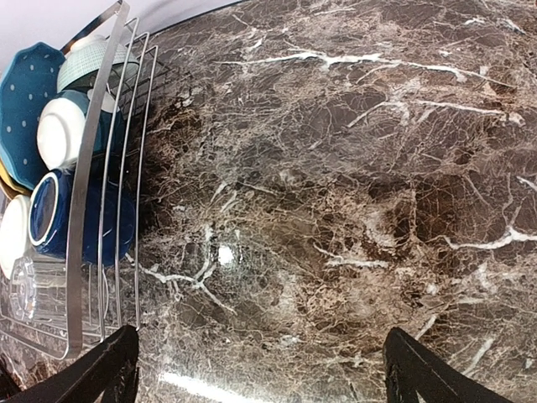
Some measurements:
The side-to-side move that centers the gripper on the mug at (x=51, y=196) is 19 centimeters to the left.
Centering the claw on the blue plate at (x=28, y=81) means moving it 27 centimeters to the left and 11 centimeters up.
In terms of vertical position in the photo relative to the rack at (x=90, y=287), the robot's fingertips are further down.
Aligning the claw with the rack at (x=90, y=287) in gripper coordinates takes 22 centimeters to the left and 15 centimeters down.
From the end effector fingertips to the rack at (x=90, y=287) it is 32 centimeters.
